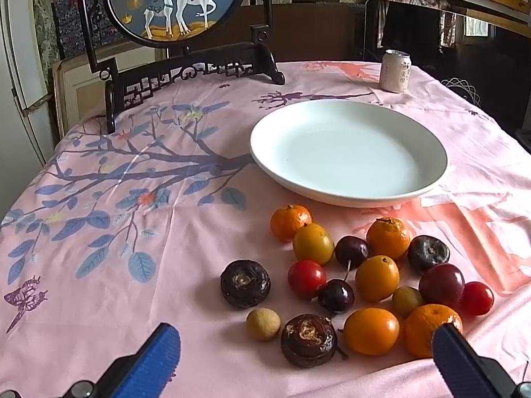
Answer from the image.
<question>If the empty white plate at column 431, row 153 were nudged away from the picture's centre line, which way would it travel, left or right?</question>
<answer>Right.</answer>
<question>Scanning sideways across the image, starting from which edge, right or left, would the empty white plate at column 431, row 153 turn up later?</question>
<answer>Left.</answer>
